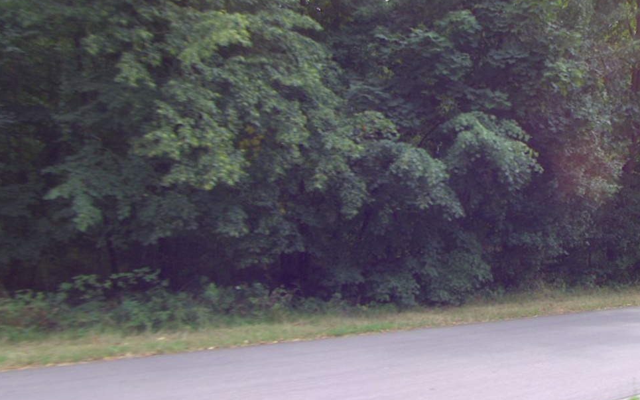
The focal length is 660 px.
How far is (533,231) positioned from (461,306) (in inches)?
96.2

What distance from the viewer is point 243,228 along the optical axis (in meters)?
9.71

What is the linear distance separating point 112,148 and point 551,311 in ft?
24.2

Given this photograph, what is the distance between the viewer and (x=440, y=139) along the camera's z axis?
1268 cm

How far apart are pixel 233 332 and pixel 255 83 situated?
358cm

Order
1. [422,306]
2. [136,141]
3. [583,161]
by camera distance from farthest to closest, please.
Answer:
[583,161] > [422,306] > [136,141]

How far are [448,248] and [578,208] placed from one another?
2966 mm

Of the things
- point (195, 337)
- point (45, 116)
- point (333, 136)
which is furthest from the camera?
point (45, 116)

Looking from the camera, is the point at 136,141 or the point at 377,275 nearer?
the point at 136,141

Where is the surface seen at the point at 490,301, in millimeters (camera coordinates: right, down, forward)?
(3153, 1799, 11796)

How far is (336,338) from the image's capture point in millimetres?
8078

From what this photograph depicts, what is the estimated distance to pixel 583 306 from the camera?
449 inches

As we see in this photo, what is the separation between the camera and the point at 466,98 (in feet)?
41.9

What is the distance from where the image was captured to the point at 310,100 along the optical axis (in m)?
10.7

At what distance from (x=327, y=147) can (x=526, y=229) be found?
4.70 m

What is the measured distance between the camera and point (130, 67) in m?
8.76

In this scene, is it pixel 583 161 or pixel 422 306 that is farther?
pixel 583 161

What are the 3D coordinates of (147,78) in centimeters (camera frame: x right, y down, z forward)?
(-216, -148, 891)

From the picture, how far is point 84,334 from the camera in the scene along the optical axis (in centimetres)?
813

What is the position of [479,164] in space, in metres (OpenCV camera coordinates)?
(2.79, -0.59, 11.20)

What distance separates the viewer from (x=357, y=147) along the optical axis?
10969 mm

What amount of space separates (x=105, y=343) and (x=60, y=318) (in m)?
1.95

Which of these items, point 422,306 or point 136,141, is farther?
point 422,306
